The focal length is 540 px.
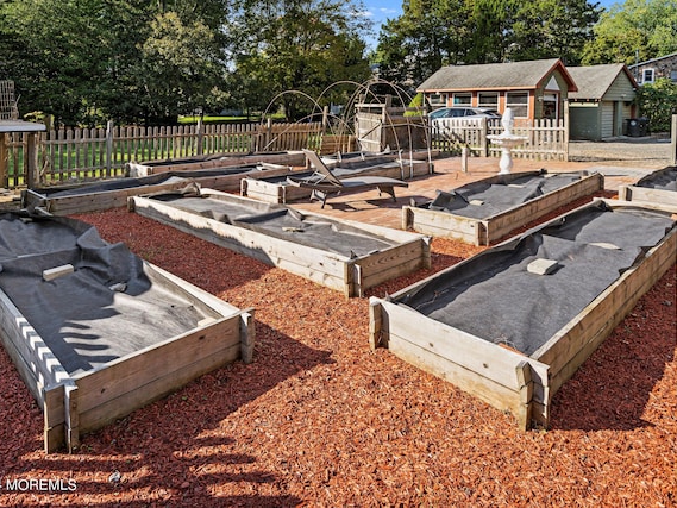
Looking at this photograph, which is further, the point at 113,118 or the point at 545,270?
the point at 113,118

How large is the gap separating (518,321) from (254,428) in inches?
80.9

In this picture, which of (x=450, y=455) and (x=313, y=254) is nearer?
(x=450, y=455)

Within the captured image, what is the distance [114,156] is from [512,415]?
1128 cm

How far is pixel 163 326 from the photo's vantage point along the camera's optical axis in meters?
3.96

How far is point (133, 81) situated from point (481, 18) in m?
27.7

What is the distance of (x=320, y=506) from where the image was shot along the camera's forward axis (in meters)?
2.53

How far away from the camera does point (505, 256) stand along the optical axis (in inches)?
213

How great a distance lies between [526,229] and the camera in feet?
25.6

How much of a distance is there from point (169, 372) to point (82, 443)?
2.10 ft

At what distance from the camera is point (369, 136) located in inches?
665

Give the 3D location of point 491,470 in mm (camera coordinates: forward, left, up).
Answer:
(2786, -787, -1111)

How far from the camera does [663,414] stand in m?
3.27

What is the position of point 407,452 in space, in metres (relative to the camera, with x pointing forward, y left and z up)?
(2.93, -0.37, -1.07)

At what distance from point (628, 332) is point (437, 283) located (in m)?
1.57

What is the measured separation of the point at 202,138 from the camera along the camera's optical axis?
14113 mm

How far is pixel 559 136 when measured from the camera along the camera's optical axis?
52.1 ft

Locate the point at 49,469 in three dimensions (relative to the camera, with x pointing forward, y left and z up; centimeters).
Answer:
(279, 148, -110)

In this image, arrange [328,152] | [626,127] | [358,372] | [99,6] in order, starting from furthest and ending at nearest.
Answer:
[626,127]
[99,6]
[328,152]
[358,372]

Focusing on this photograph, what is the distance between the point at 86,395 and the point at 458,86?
95.5 feet

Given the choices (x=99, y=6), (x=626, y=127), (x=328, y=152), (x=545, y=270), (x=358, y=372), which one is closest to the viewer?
(x=358, y=372)

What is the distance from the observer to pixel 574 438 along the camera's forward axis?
3.05 metres

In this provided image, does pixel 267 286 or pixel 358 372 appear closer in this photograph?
pixel 358 372
